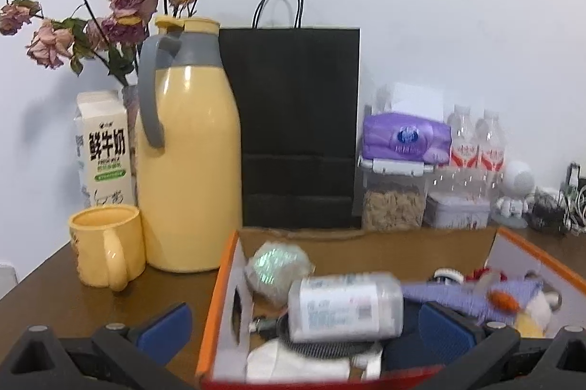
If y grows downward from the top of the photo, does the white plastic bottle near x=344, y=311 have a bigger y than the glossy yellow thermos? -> yes
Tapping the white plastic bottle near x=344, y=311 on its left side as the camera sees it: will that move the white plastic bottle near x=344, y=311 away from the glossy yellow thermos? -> yes
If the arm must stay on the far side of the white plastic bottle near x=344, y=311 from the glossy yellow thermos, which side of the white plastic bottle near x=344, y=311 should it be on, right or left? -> right
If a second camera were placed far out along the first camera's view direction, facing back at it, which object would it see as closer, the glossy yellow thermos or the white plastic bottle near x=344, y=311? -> the glossy yellow thermos
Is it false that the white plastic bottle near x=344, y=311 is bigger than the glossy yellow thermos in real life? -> yes
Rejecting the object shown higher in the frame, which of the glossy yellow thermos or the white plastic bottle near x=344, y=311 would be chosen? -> the white plastic bottle
